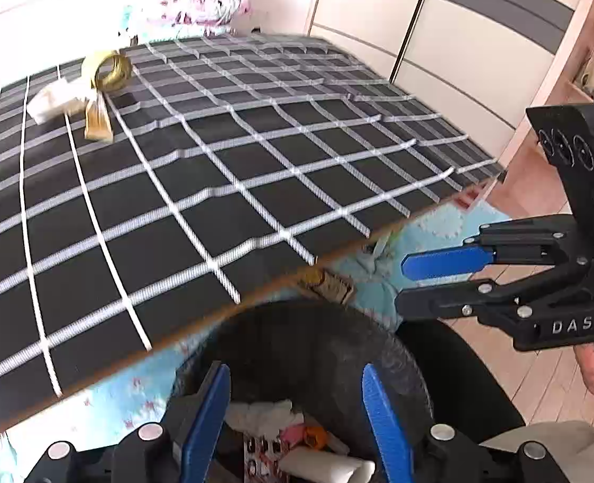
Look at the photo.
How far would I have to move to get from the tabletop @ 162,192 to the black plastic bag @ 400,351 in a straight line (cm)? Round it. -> 25 cm
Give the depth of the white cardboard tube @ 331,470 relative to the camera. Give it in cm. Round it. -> 28 cm
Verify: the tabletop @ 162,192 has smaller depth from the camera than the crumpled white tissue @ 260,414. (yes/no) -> yes
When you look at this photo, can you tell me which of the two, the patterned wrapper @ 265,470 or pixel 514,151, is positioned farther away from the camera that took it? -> pixel 514,151
